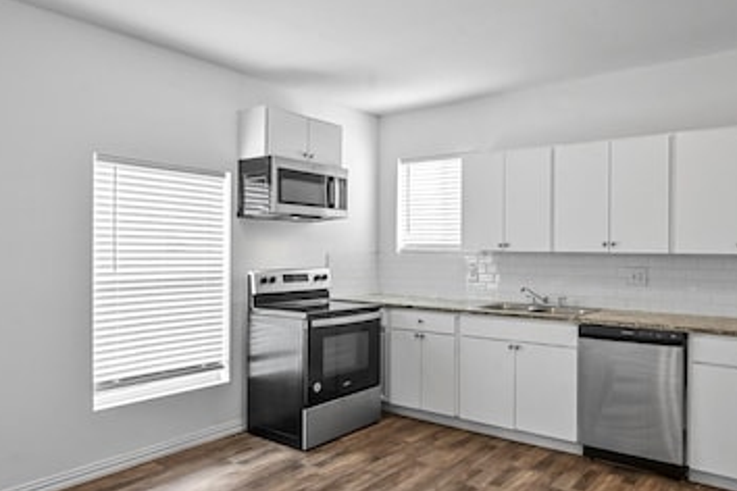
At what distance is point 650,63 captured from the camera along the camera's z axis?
143 inches

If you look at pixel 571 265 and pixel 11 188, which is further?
pixel 571 265

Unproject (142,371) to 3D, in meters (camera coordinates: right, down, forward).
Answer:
(-1.39, 0.80, 3.66)

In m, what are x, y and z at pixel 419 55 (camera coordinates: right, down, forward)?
(0.37, -1.29, 3.70)

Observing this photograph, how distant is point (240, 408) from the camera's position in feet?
13.6

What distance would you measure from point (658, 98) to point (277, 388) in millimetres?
3350

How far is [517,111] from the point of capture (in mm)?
4385

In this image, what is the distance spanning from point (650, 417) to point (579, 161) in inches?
68.9

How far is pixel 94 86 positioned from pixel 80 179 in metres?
0.56

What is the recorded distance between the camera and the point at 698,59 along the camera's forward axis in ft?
11.3

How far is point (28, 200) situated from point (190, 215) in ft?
3.12

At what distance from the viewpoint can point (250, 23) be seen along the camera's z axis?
10.9 ft

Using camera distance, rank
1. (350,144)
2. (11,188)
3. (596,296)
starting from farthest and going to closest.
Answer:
(350,144)
(596,296)
(11,188)

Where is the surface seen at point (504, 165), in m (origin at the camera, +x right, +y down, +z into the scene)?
(1.08, -0.62, 4.12)

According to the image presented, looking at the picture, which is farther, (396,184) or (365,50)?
(396,184)

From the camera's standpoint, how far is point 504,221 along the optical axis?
413 cm

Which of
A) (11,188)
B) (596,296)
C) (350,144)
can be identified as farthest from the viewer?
(350,144)

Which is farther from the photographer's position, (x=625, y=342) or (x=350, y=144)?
(x=350, y=144)

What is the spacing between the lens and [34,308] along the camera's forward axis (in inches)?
126

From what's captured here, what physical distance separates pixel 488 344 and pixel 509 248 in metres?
0.77

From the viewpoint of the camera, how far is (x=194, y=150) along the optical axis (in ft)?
12.8

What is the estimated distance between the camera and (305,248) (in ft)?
15.1

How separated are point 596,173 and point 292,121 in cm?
222
